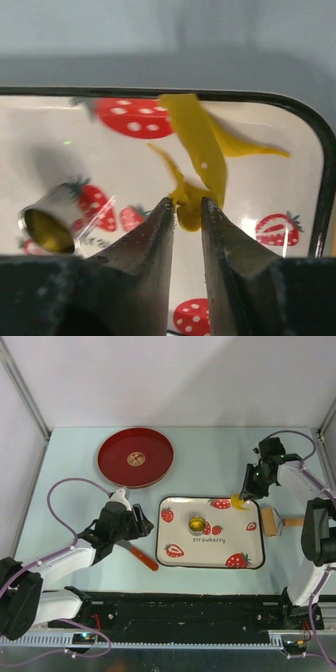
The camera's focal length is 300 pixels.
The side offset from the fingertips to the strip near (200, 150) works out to 0.7 cm to the right.
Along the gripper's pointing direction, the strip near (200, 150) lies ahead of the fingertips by 2.0 cm.
